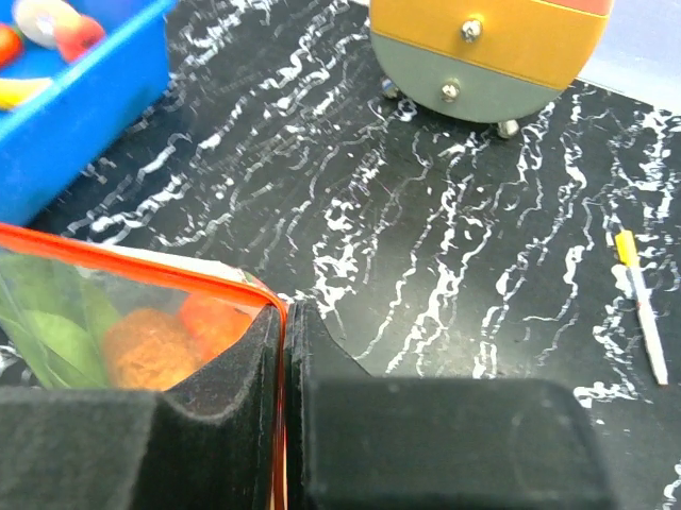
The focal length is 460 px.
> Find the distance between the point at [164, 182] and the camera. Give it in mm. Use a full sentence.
The depth of the point at [164, 182] is 515 millimeters.
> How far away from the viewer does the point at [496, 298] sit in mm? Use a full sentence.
The camera is separated from the point at [496, 298] by 468 millimeters.
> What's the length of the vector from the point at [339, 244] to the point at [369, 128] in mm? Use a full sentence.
The estimated distance from the point at [369, 128] to the point at [339, 244] is 177 millimeters.
